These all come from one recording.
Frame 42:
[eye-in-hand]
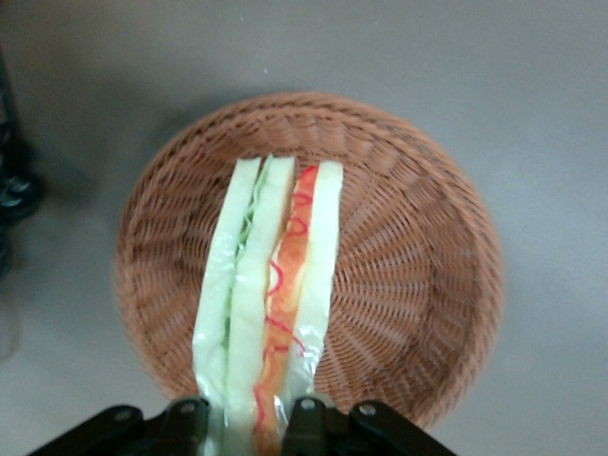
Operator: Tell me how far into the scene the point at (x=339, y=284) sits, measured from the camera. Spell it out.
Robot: twelve inches
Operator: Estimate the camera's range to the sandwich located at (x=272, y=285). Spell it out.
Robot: five inches
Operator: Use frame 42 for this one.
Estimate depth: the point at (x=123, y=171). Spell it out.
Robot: thirteen inches
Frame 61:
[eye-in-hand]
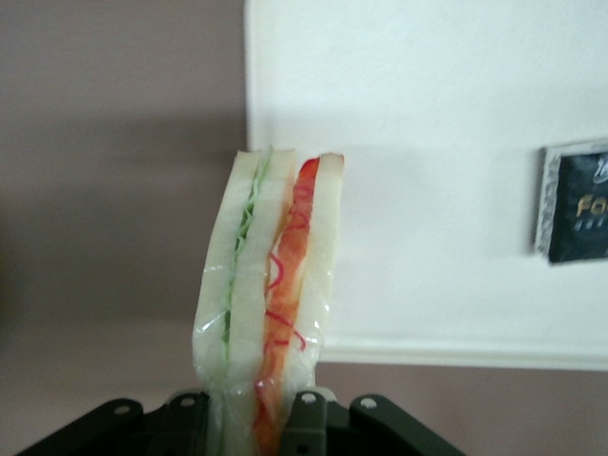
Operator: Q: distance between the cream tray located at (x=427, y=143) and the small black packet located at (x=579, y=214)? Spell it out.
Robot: four inches
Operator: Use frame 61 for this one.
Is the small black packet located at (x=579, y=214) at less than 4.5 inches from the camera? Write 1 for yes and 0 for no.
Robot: 0
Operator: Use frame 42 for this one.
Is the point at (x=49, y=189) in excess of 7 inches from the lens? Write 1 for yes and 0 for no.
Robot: 1
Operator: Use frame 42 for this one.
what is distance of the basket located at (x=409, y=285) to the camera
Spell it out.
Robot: twelve inches
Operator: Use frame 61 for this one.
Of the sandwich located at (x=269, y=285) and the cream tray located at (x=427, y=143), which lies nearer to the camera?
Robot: the sandwich
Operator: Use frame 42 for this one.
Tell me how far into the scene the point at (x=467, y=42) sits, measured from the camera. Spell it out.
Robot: eleven inches
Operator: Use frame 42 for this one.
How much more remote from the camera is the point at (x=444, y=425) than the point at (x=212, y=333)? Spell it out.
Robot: eight inches
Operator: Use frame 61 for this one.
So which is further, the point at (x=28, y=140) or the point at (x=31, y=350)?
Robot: the point at (x=31, y=350)
